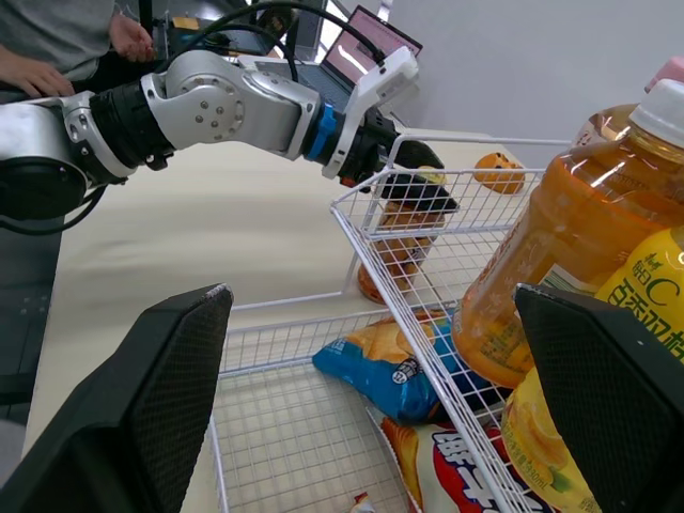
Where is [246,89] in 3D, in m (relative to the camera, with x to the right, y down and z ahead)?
(-0.072, -0.123, 0.304)

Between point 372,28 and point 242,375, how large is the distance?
1.107 meters

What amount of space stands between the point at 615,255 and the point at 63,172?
32.7 cm

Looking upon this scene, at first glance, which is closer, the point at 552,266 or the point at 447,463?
the point at 552,266

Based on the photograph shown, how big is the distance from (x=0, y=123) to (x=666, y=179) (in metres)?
0.368

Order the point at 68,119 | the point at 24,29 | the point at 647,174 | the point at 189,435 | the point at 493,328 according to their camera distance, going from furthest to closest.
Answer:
1. the point at 24,29
2. the point at 68,119
3. the point at 493,328
4. the point at 647,174
5. the point at 189,435

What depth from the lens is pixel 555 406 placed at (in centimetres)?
8.6

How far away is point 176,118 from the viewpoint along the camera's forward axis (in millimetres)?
300

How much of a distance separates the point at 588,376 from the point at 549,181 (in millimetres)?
127

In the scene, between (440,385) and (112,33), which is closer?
(440,385)

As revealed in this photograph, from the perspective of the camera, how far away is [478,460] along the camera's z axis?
0.159 metres

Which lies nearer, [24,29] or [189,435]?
[189,435]

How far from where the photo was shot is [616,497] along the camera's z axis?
0.069 metres

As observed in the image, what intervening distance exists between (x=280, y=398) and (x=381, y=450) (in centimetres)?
9.0

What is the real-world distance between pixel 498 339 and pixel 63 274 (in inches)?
14.82

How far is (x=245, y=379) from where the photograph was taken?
350mm

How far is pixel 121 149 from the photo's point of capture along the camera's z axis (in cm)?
30.5

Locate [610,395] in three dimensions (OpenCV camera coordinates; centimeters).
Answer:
(4.4, 2.3, 6.9)

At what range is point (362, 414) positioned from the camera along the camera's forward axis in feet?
1.136

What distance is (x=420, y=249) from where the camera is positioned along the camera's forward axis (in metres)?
0.397

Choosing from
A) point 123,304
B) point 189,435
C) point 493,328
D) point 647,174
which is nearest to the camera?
point 189,435

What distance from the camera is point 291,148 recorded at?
0.339 metres

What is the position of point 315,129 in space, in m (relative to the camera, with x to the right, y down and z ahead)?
(-0.023, -0.101, 0.331)
